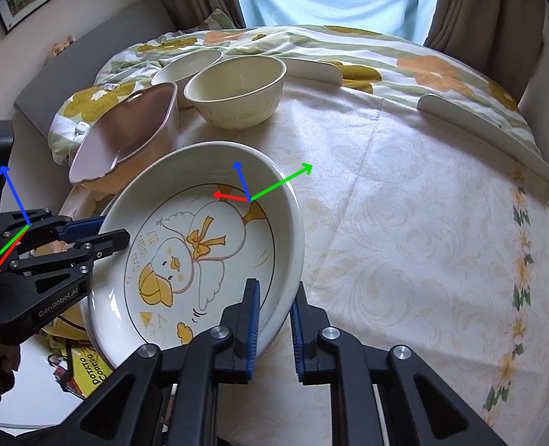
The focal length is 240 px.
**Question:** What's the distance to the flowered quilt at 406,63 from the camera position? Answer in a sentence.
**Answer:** Seen from the camera, the flowered quilt at 406,63 lies at a depth of 60.4 cm.

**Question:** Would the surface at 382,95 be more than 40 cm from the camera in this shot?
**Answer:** yes

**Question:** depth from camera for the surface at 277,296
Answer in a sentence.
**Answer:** Measured from the camera, the surface at 277,296 is 11.9 cm away.

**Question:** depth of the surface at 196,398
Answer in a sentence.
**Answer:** Seen from the camera, the surface at 196,398 lies at a depth of 4.7 cm.

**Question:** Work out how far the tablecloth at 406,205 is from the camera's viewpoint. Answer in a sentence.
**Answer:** The camera depth at the tablecloth at 406,205 is 18.4 cm.

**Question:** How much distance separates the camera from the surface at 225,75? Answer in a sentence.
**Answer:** The range from the camera to the surface at 225,75 is 25.4 cm.

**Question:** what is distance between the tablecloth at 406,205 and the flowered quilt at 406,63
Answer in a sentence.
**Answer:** A straight line from the tablecloth at 406,205 to the flowered quilt at 406,63 would be 78.9 cm long.

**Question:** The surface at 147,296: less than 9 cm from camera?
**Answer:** no

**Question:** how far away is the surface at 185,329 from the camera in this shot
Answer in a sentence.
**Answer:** The camera sees the surface at 185,329 at a depth of 13.3 cm.

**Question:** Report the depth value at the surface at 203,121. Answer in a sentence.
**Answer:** The surface at 203,121 has a depth from the camera of 27.5 cm.

